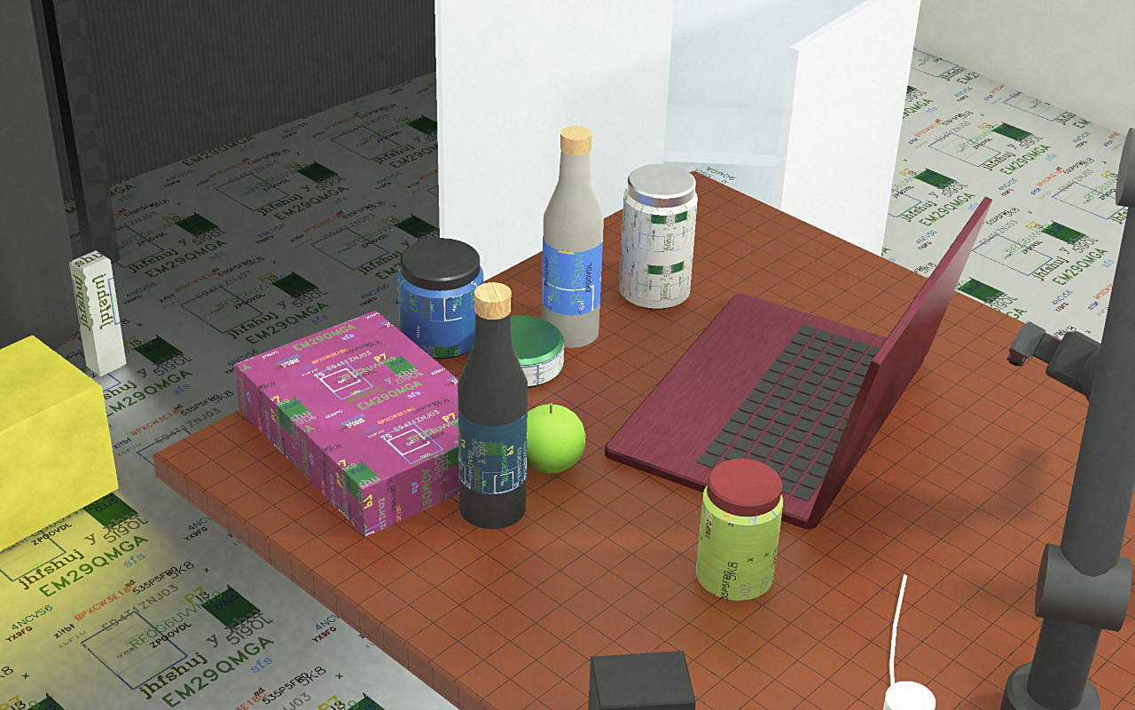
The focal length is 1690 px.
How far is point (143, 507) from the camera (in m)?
2.741
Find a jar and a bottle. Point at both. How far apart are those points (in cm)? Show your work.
Jar: at (658, 236), depth ≈ 173.4 cm
Bottle: at (492, 418), depth ≈ 142.8 cm
Offset across the image ≈ 23.5 cm
Depth offset = 173.4 - 142.8 = 30.6 cm
Distance = √(offset across the image² + depth offset²) = √(23.5² + 30.6²) = 38.6 cm
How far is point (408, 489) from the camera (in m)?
1.490
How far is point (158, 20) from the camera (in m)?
3.487
